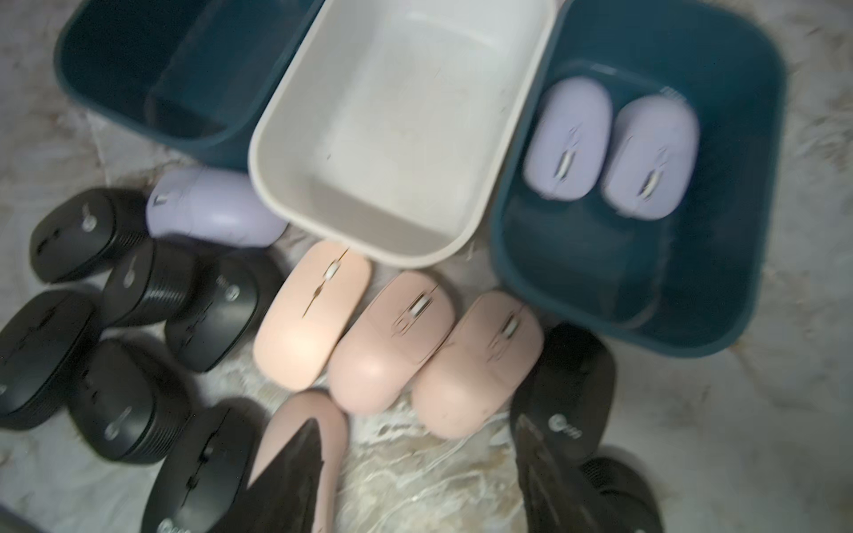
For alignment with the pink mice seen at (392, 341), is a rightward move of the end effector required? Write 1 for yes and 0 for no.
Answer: 0
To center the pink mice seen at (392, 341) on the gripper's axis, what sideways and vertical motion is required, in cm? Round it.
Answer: Left by 2 cm, down by 5 cm.
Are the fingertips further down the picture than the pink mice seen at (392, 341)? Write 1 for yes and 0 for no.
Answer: 1.
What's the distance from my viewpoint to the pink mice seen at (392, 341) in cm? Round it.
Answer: Approximately 21 cm.
